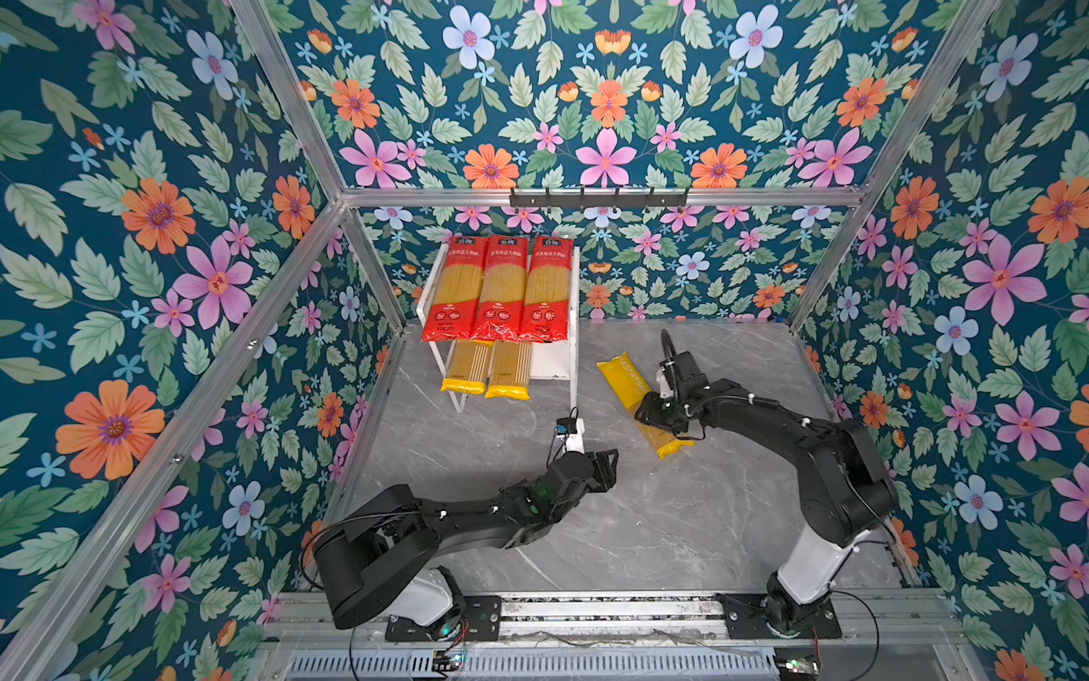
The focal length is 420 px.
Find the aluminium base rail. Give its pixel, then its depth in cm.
(305, 637), 74.6 cm
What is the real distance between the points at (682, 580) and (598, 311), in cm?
73.5
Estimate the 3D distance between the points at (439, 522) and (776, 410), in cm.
47.4
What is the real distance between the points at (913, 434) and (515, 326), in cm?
83.7
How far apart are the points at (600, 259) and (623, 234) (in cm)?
9.2
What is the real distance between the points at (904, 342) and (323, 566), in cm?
107.9
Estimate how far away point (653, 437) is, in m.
0.97
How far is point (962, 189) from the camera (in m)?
0.73
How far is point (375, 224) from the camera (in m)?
1.03
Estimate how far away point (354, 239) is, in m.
1.02
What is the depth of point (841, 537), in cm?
48.5
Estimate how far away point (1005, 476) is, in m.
0.67
